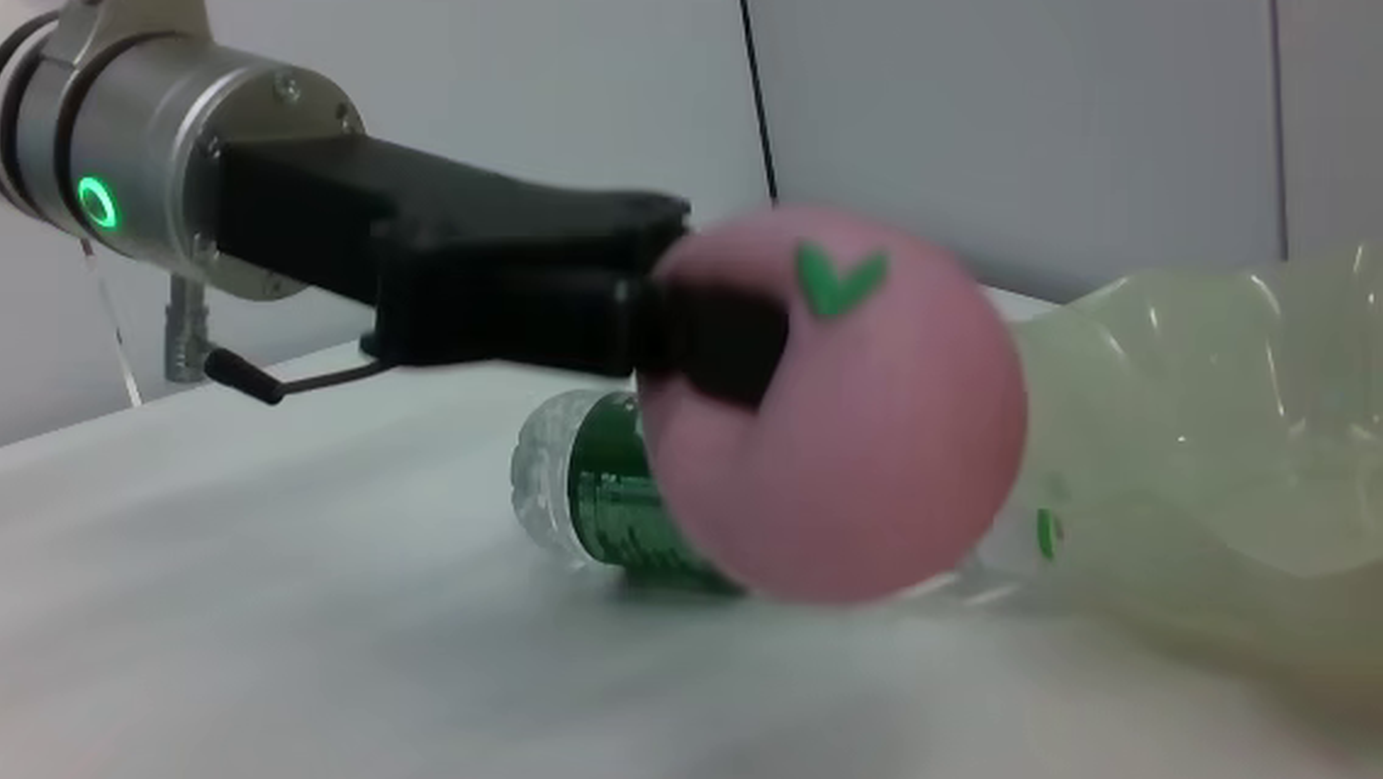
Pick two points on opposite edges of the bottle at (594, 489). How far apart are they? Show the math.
Physical span ~ 7.3 cm
Edges: (547, 402), (648, 588)
Apparent span = sqrt((648 - 547)**2 + (588 - 402)**2) = 212 px
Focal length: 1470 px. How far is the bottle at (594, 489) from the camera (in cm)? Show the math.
Distance = focal length * physical span / apparent span = 1470 * 7.3 / 212 = 50.6 cm
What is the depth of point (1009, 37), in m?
0.679
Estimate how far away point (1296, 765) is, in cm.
35.1
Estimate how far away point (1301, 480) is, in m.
0.474
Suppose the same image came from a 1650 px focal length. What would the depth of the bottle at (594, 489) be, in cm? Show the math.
Distance = focal length * physical span / apparent span = 1650 * 7.3 / 212 = 56.8 cm
